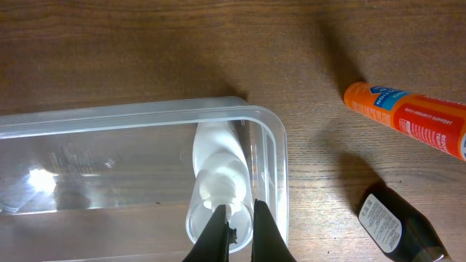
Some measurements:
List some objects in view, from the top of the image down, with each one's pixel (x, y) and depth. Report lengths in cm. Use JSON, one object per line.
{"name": "orange bottle", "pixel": [440, 124], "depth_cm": 12.4}
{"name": "clear plastic bin", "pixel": [107, 183], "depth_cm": 25.4}
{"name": "black bottle", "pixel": [402, 232], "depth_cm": 20.3}

